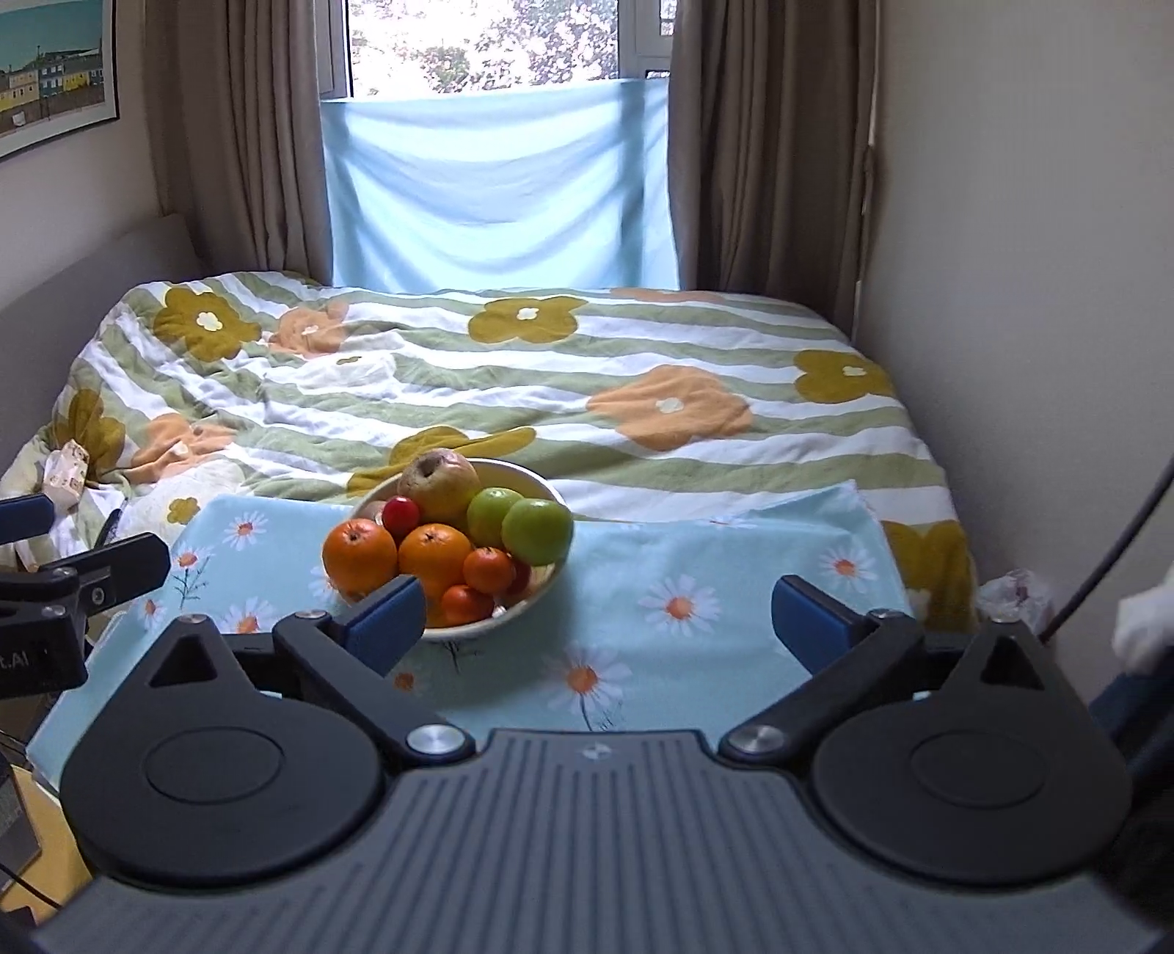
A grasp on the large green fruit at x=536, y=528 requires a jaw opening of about 5.1cm.
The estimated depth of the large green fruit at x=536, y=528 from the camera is 38.0cm.
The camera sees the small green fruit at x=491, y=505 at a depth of 42.2cm.
